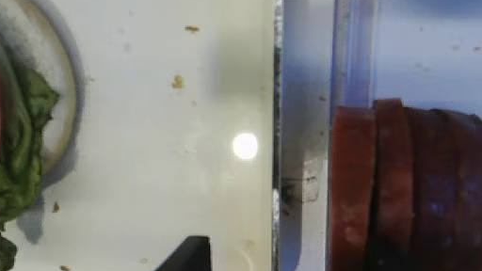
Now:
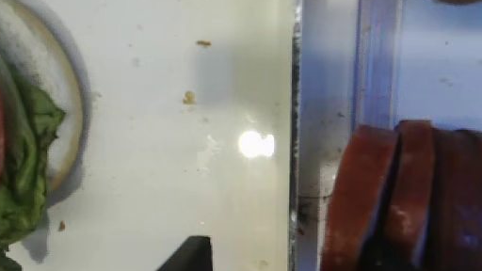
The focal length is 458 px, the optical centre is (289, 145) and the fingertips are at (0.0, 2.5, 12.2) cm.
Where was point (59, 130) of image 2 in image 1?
[53, 111]
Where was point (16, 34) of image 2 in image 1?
[12, 18]
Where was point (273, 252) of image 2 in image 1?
[259, 232]
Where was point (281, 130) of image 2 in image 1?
[265, 112]
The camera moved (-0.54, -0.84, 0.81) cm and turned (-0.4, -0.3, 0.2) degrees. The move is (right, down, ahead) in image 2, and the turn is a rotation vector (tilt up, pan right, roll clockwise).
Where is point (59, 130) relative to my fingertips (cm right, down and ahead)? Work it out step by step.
In image 1: (53, 111)
Lens distortion: small
Without the rotation = (53, 111) rotated by (0.4, 0.3, -0.2) degrees = (56, 109)
Disparity in y = 109 - 130 = -21 px
Pixels from centre = 109 - 145 = -36 px
Depth = (focal length × move down - pixels from centre × move ahead) / disparity = (458 × (-0.84) - (-36) × 0.81) / (-21) = (-384.72 - (-29.16)) / (-21) = -355.56 / (-21) = 16.9 cm
Right of the camera = (x - centre x) × depth / focal length = (59 - 289) × 16.9 / 458 = -8.5 cm
Down from the camera = (y - centre y) × depth / focal length = (130 - 145) × 16.9 / 458 = -0.6 cm
Offset = (right, down, depth) - fingertips = (-8.5, -0.6, 16.9) - (0.0, 2.5, 12.2) = (-8.5, -3.1, 4.7) cm
Between the fingers? no
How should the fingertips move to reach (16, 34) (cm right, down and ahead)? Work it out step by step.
In image 1: (12, 18)
Lens distortion: small
Without the rotation = (12, 18) rotated by (0.4, 0.3, -0.2) degrees = (14, 16)
Disparity in y = 16 - 34 = -18 px
Pixels from centre = 16 - 145 = -129 px
Depth = (focal length × move down - pixels from centre × move ahead) / disparity = (458 × (-0.84) - (-129) × 0.81) / (-18) = (-384.72 - (-104.49)) / (-18) = -280.23 / (-18) = 15.6 cm
Right of the camera = (x - centre x) × depth / focal length = (16 - 289) × 15.6 / 458 = -9.3 cm
Down from the camera = (y - centre y) × depth / focal length = (34 - 145) × 15.6 / 458 = -3.8 cm
Offset = (right, down, depth) - fingertips = (-9.3, -3.8, 15.6) - (0.0, 2.5, 12.2) = (-9.3, -6.3, 3.4) cm
Between the fingers? no
